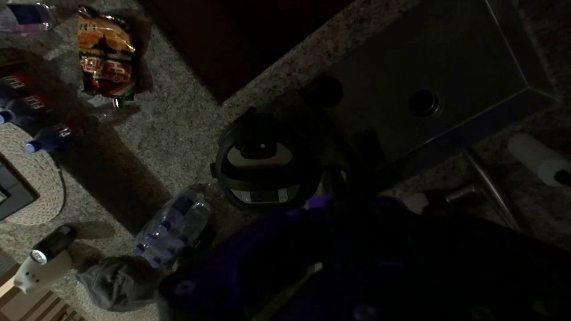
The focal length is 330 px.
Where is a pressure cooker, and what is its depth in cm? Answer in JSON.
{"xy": [263, 179], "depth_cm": 68.6}
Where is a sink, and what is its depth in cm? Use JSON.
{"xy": [384, 115], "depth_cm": 100.6}
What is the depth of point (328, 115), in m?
1.006
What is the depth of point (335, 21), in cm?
77.0
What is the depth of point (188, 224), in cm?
93.1
